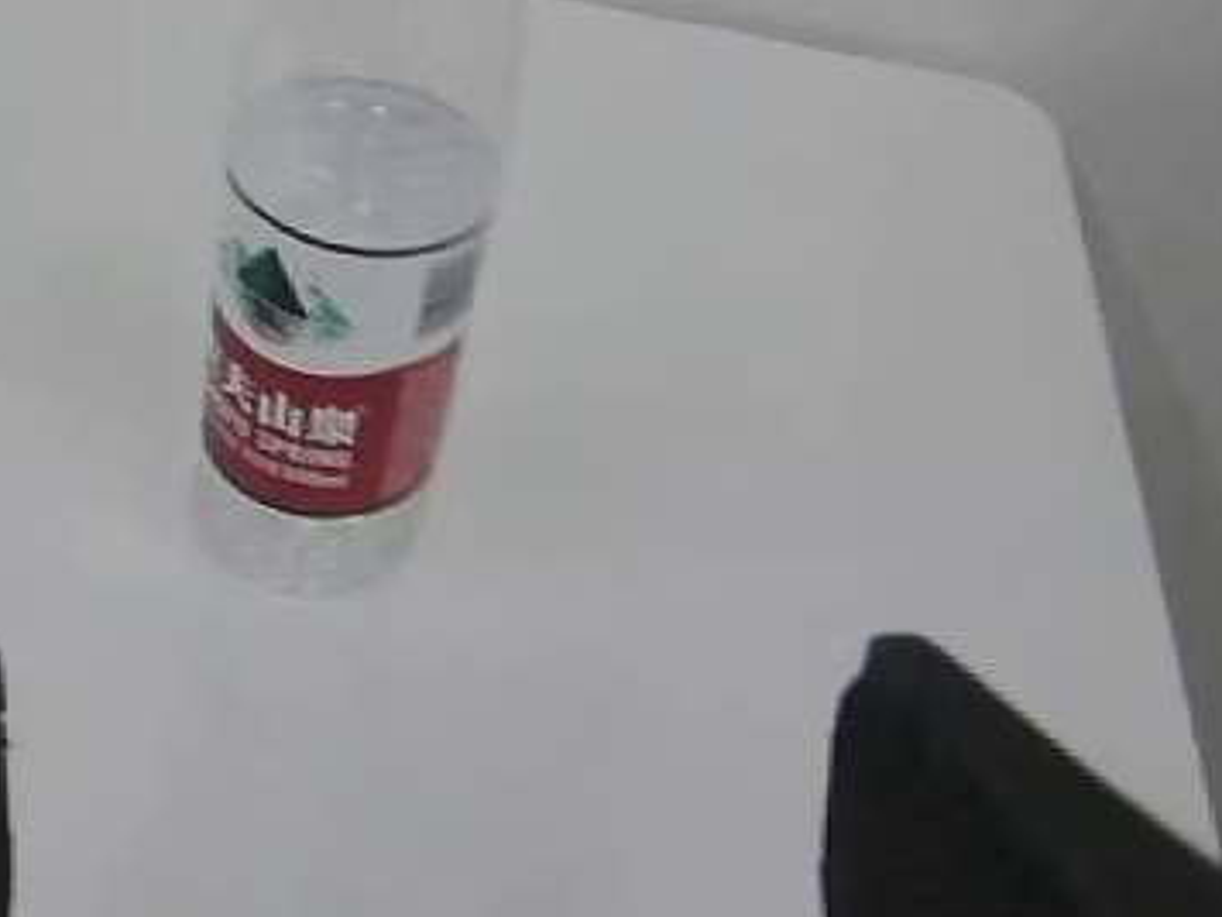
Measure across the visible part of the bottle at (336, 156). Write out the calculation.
Actual size: about 6.0 cm
Edges: (229, 138), (499, 185)
Apparent size = sqrt((499 - 229)^2 + (185 - 138)^2) = 274 px
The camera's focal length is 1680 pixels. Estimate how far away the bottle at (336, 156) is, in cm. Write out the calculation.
Depth = focal length * actual size / apparent size = 1680 * 6.0 / 274 = 36.8 cm
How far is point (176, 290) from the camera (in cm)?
52.7
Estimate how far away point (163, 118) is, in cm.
58.9
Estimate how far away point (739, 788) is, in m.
0.425
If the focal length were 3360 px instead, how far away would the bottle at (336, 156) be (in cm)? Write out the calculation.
Depth = focal length * actual size / apparent size = 3360 * 6.0 / 274 = 73.6 cm
